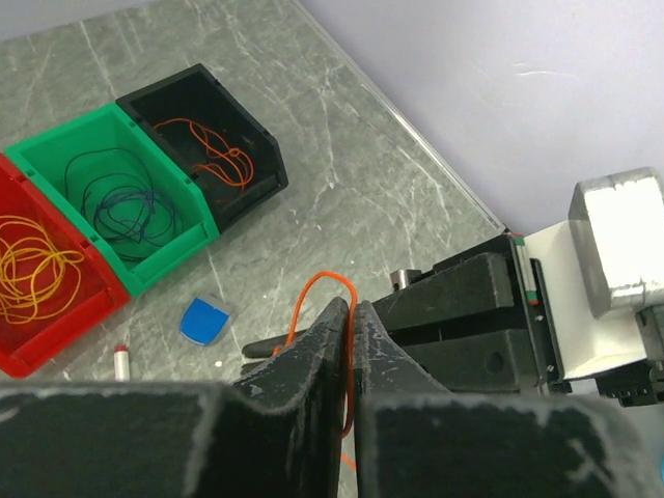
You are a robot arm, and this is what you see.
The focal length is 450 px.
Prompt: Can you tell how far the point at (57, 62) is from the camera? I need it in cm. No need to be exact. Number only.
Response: 60

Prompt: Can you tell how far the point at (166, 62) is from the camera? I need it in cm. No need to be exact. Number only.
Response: 66

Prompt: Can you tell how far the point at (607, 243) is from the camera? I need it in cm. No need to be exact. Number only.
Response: 13

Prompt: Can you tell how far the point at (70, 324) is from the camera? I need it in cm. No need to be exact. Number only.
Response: 45

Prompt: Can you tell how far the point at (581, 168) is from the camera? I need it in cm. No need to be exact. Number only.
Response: 65

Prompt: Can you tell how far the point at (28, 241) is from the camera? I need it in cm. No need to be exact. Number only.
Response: 49

